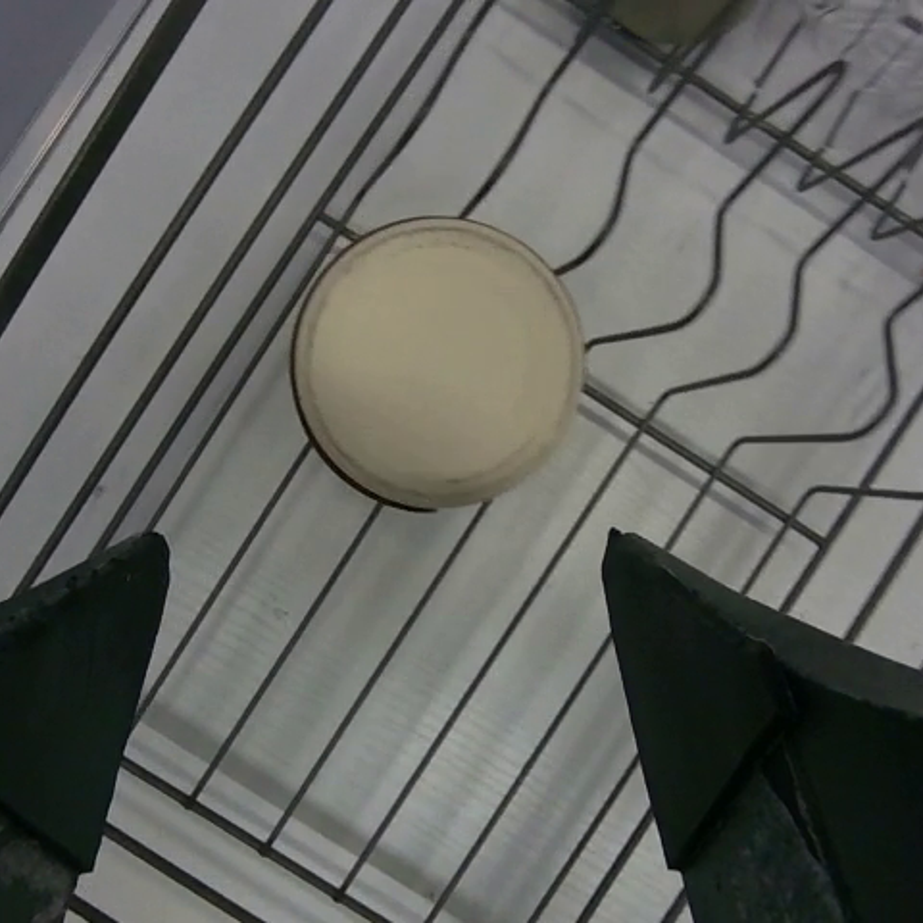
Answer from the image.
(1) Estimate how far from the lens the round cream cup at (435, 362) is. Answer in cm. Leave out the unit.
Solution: 16.4
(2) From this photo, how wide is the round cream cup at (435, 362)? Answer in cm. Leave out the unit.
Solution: 6.3
